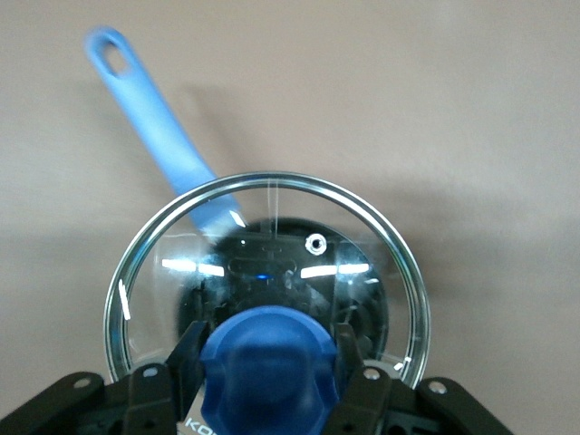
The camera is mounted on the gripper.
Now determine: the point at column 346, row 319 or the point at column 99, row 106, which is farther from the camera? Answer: the point at column 99, row 106
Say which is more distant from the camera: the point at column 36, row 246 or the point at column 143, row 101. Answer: the point at column 36, row 246
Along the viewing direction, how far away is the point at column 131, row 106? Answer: 245 mm
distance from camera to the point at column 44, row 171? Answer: 339 mm
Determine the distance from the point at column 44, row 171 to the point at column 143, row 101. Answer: 170 mm
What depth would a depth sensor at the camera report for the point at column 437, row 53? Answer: 366 mm
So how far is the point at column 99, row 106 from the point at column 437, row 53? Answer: 348 mm
